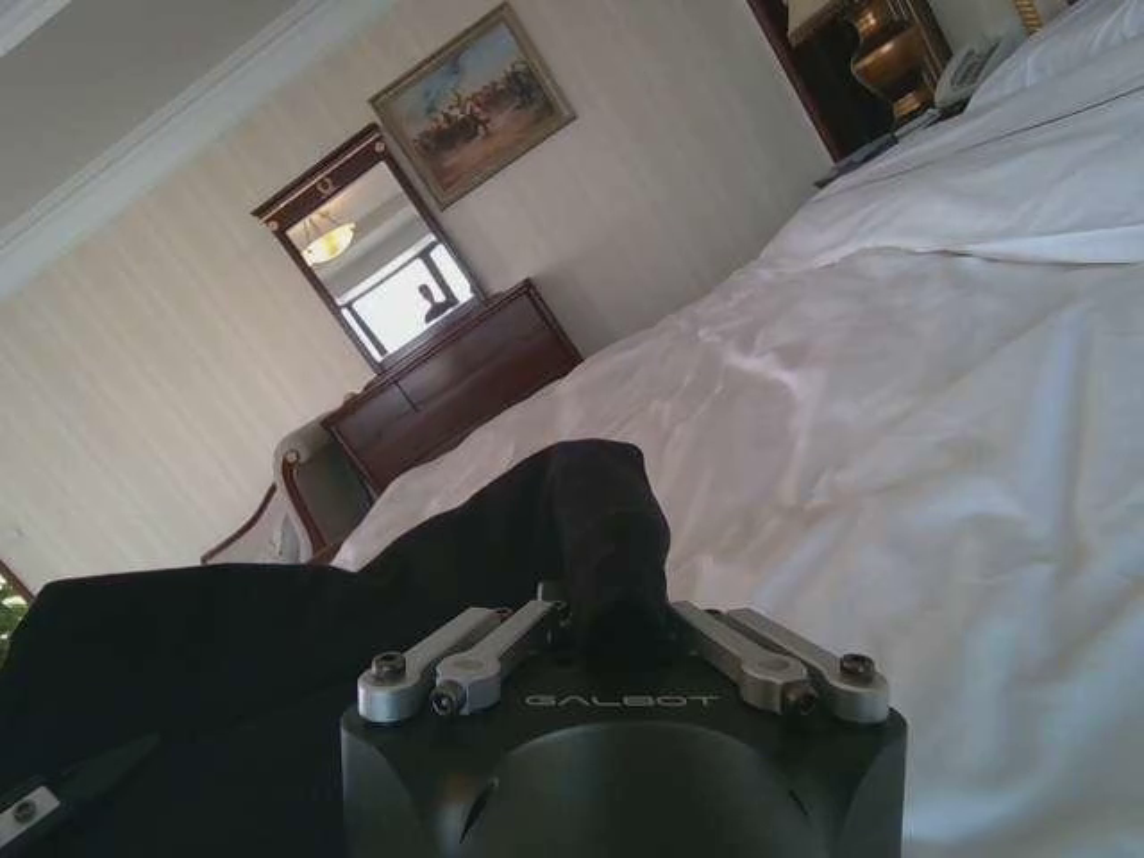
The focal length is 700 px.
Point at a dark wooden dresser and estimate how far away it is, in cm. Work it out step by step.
Pixel: (497, 353)
Opposite edges: (347, 451), (553, 317)
Apparent size = √((553 - 347)² + (451 - 317)²) = 246 px
True size ≈ 112.5 cm
Distance = focal length · true size / apparent size = 700 · 112.5 / 246 = 320.1 cm
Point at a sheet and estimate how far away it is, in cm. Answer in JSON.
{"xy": [887, 433], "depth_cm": 51.1}
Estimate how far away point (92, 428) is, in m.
3.654
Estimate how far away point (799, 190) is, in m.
3.467
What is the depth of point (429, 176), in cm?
341.7
